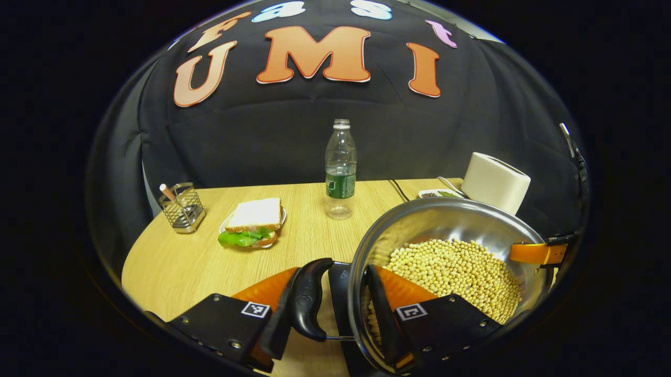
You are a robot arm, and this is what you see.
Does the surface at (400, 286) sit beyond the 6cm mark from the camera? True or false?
true

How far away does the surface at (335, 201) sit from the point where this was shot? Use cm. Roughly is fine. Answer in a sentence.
The estimated depth of the surface at (335, 201) from the camera is 25cm.

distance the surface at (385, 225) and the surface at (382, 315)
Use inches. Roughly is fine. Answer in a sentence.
The distance separating the surface at (385, 225) and the surface at (382, 315) is roughly 4in.

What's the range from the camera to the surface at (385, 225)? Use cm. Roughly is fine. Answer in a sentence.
In this image, the depth of the surface at (385, 225) is roughly 16cm.

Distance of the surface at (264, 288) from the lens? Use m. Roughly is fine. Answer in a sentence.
Seen from the camera, the surface at (264, 288) lies at a depth of 0.09m.

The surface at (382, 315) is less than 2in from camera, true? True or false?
false

